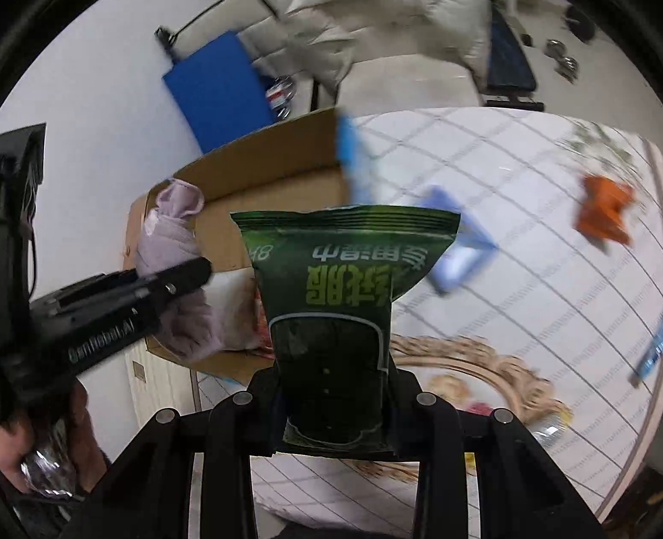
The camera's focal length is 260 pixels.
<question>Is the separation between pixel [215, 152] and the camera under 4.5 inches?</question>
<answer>nope</answer>
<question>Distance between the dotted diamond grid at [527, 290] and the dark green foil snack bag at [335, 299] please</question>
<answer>10.0 inches</answer>
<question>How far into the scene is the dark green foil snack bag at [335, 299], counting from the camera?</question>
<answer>3.1 inches</answer>
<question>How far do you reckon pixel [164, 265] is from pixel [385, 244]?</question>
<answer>5.4 inches</answer>
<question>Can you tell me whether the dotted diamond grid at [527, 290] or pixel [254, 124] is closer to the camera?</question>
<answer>the dotted diamond grid at [527, 290]</answer>
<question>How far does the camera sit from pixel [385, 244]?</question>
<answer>3.1 inches</answer>
